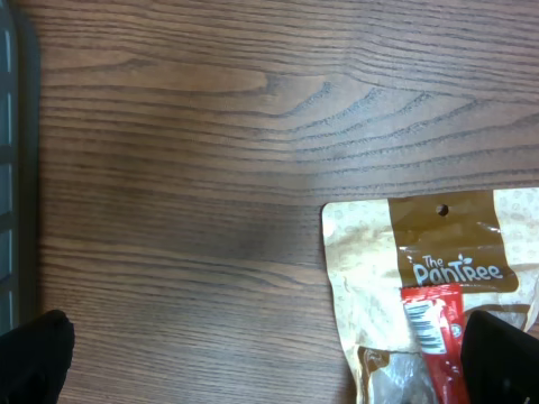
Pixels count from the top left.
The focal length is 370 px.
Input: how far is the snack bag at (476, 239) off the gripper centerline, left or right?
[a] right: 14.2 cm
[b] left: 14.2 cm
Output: a
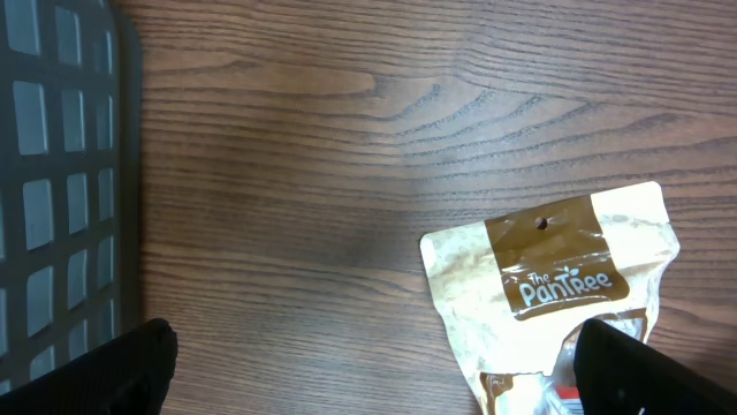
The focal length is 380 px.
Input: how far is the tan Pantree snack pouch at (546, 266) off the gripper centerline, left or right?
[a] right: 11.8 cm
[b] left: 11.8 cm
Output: a
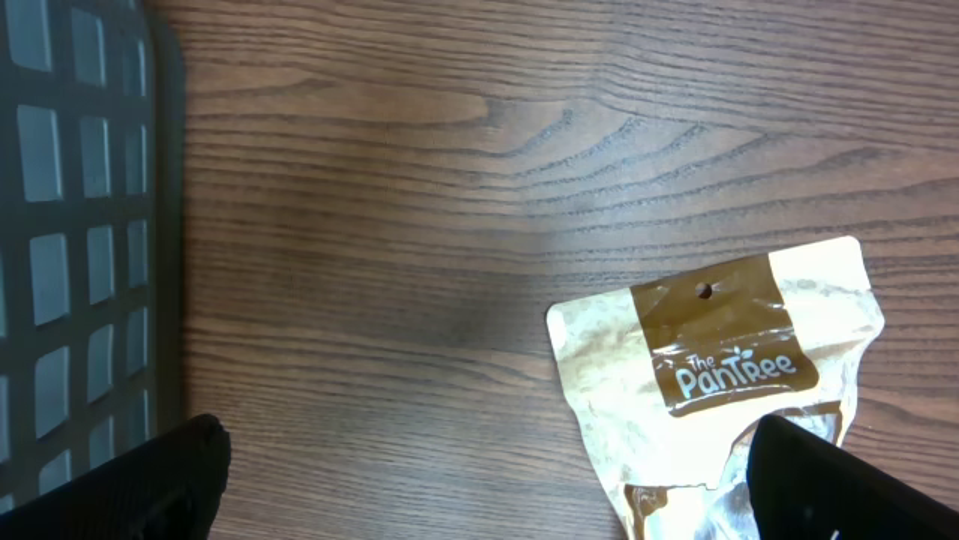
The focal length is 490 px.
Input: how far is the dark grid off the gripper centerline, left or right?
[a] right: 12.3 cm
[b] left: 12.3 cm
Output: b
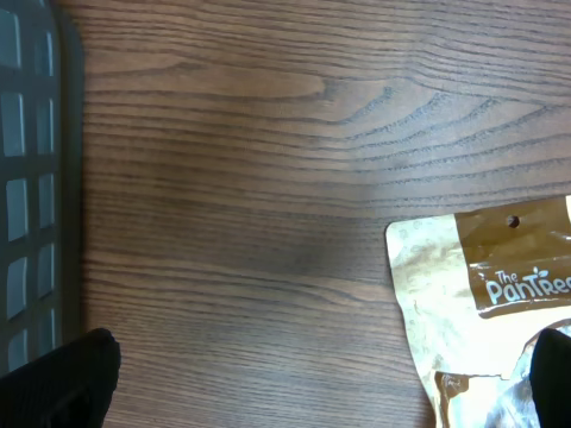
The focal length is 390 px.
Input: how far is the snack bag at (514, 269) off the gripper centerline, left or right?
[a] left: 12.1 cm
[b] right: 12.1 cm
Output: b
